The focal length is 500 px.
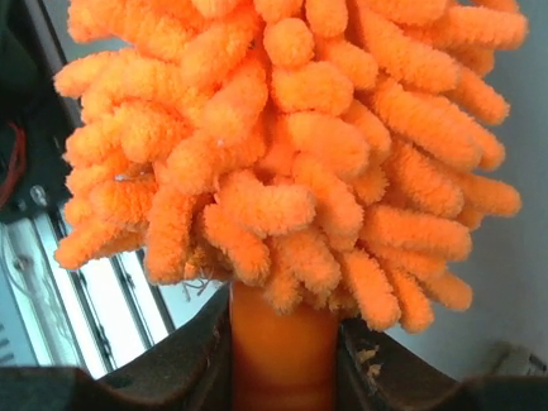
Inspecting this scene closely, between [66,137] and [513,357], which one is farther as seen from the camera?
[66,137]

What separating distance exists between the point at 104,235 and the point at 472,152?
2.75 inches

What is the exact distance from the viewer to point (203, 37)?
85mm

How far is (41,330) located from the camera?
0.346 m

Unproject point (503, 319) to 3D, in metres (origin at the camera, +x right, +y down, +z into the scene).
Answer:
(0.166, 0.082, 0.351)

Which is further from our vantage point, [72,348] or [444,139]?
[72,348]

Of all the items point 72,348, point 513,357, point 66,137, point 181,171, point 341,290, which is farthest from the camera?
point 66,137

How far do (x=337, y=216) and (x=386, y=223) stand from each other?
0.013 meters

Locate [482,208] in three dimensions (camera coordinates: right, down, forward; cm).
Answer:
(4.3, 0.1, 10.2)

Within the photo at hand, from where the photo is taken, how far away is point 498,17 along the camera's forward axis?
0.093 meters

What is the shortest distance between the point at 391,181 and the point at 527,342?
1.033ft

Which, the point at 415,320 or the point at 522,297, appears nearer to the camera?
the point at 415,320

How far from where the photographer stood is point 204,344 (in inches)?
3.81

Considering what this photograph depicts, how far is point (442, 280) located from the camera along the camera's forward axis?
10.6 cm

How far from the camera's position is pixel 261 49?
0.296 ft

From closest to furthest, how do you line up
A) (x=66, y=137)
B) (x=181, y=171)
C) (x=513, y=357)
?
1. (x=181, y=171)
2. (x=513, y=357)
3. (x=66, y=137)

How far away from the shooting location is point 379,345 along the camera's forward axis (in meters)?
0.097

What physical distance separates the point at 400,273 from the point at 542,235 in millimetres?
316

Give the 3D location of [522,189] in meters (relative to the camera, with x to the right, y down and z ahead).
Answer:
(0.189, -0.013, 0.375)

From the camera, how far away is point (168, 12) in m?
0.087

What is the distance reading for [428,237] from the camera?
9.6cm

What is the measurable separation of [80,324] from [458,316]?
268mm

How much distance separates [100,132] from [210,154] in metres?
0.024
